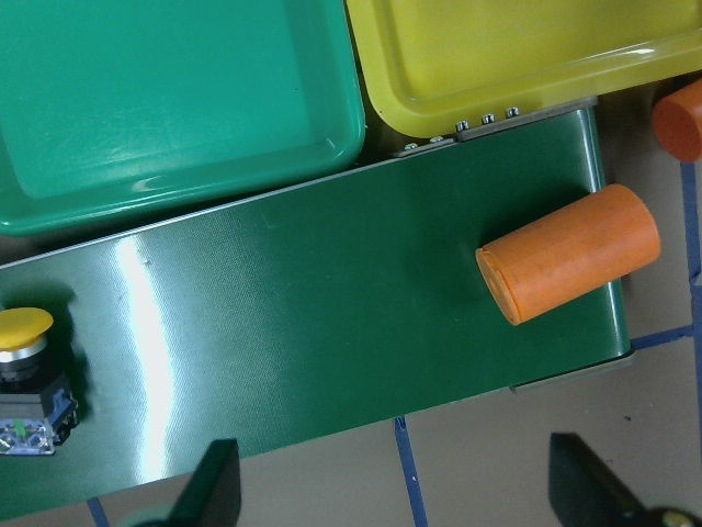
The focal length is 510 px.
**If this photo were printed mirror-reversed across a two-page spread, which page would the yellow button at pixel <23, 324> be on, right or left?**
right

**After trading the spots of the yellow button at pixel <23, 324> and the orange cylinder at pixel <598, 238>, which way would the yellow button at pixel <23, 324> have moved in the picture, left or right?**
right

